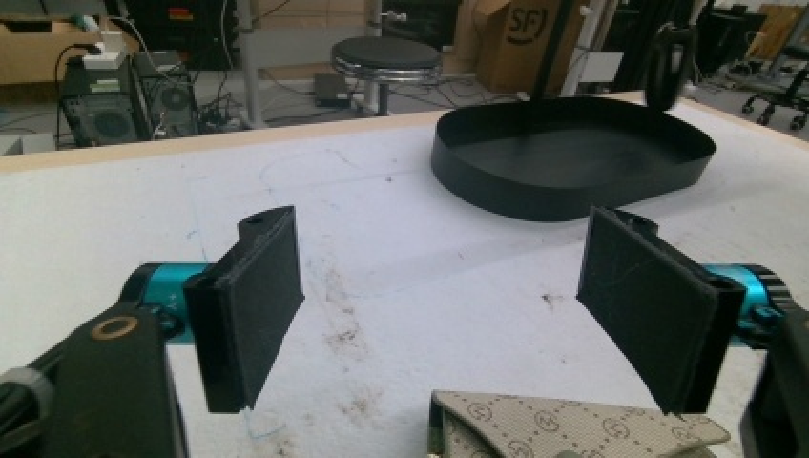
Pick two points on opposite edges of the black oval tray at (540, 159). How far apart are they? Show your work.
True span: about 24.5 cm
Edge pixels: (432, 159), (708, 159)
Span in pixels = 708 - 432 = 276 px
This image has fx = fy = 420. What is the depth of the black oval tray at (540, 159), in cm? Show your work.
Distance from the camera = focal length * true span / span in pixels = 420 * 24.5 / 276 = 37.3 cm
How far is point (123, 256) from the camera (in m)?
0.237
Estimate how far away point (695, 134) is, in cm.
42.0
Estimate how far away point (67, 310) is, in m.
0.204
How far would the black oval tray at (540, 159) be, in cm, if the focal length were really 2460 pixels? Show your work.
Distance from the camera = focal length * true span / span in pixels = 2460 * 24.5 / 276 = 218.4 cm
